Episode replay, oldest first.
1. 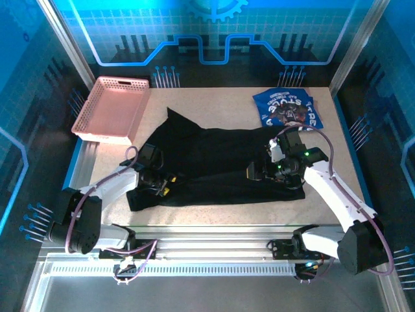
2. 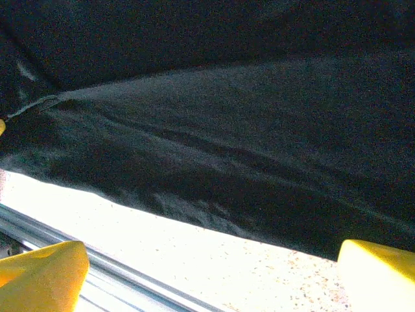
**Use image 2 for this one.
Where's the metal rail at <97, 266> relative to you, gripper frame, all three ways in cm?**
left: 14.3, down: 19.2 and forward: 15.7

